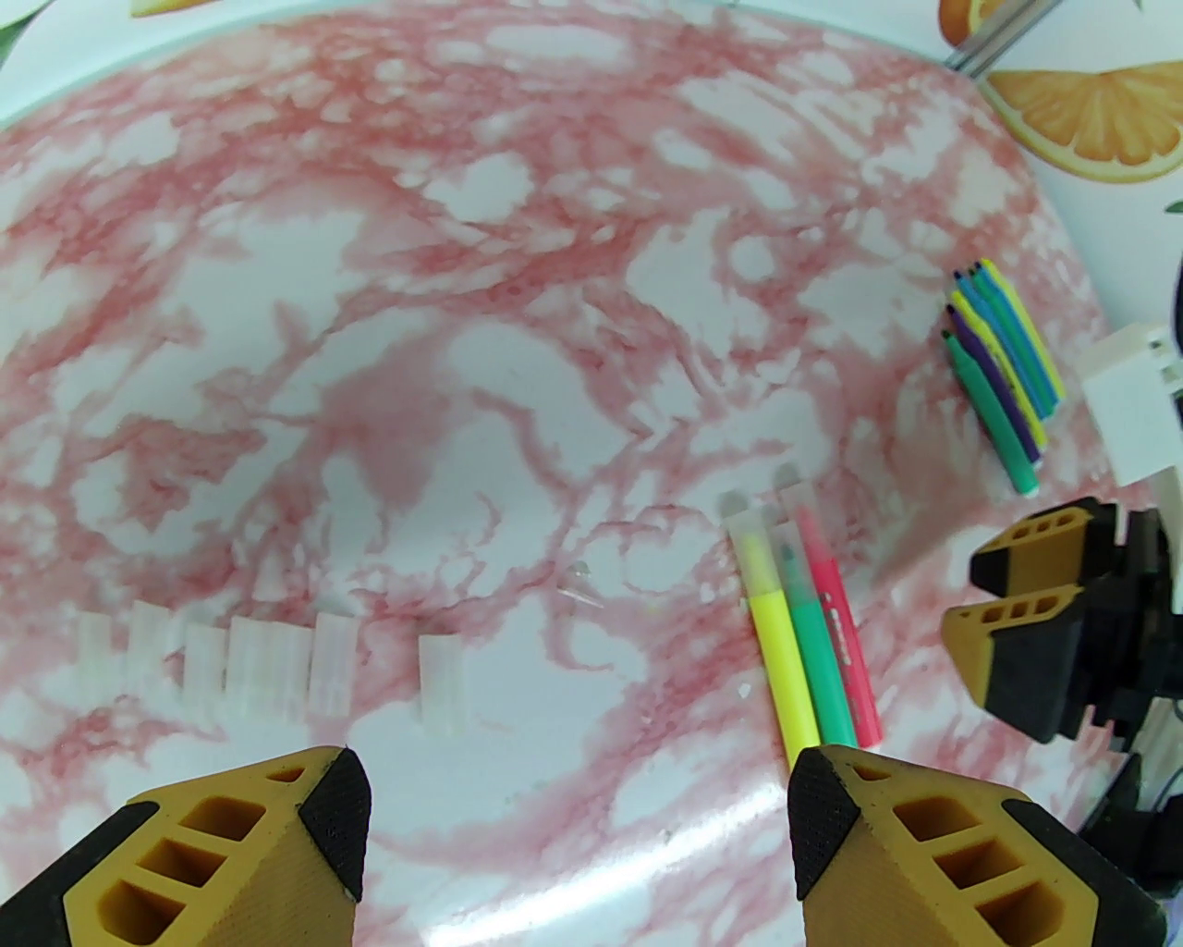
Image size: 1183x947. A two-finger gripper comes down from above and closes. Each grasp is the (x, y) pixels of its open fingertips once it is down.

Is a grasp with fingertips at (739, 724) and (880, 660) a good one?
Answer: Yes

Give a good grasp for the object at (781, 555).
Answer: [[738, 663], [858, 614]]

